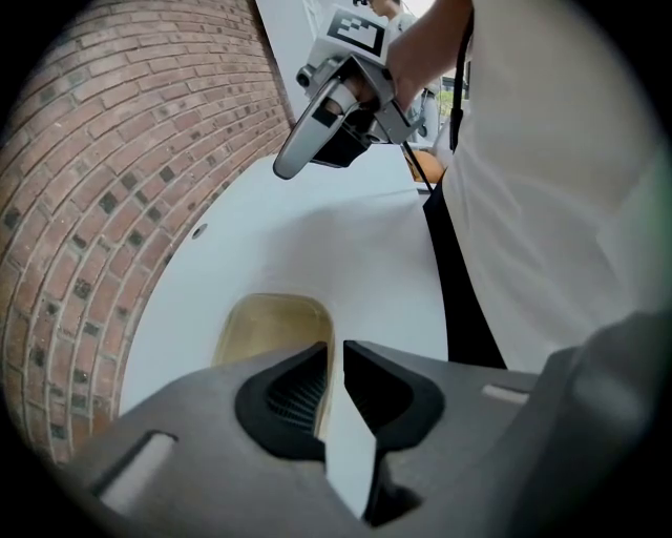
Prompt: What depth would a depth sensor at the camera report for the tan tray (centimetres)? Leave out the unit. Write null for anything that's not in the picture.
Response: 17.0

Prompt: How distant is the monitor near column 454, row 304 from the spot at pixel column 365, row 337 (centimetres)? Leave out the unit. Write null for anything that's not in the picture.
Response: null

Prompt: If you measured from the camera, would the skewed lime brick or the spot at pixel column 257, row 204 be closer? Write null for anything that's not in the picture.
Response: null

